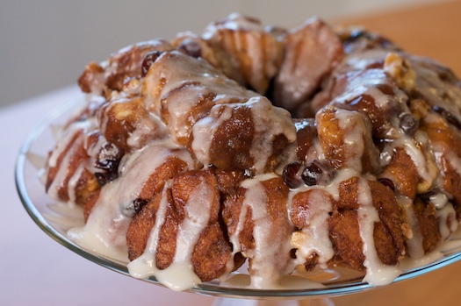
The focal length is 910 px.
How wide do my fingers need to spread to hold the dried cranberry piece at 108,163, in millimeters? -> 10 millimeters.
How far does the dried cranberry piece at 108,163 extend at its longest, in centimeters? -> 1.9 centimeters.
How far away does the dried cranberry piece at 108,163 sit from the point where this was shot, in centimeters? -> 40.5 centimeters.
